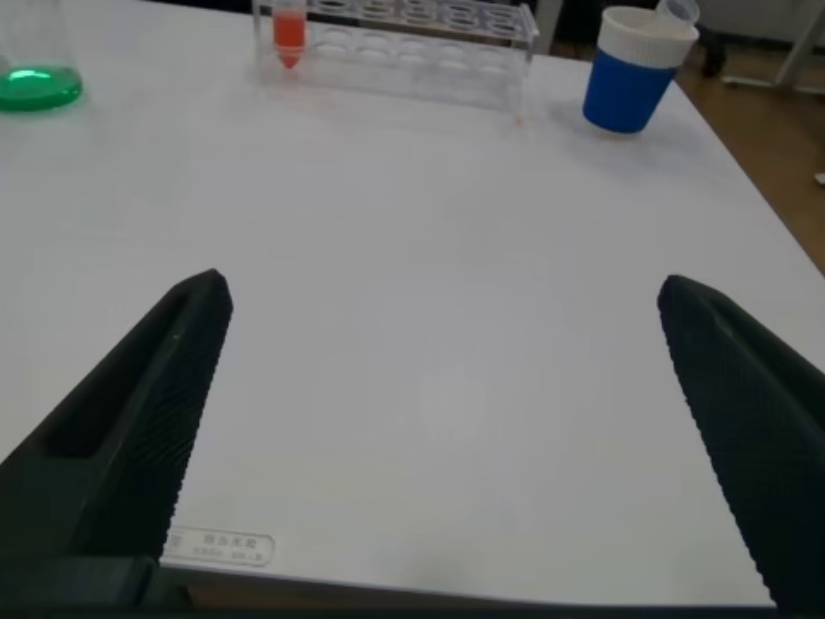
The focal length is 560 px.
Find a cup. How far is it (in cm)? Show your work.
Pixel: (645, 45)
Edge pixels: (594, 62), (671, 79)
Size in pixels = sqrt((671 - 594)**2 + (79 - 62)**2) = 79 px
Physical size ~ 6.5 cm
Distance = focal length * physical size / size in pixels = 560 * 6.5 / 79 = 46.1 cm
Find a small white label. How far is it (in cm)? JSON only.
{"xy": [198, 544], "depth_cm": 21.4}
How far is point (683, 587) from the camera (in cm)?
22.5
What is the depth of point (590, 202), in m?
0.423
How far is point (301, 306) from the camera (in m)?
0.311
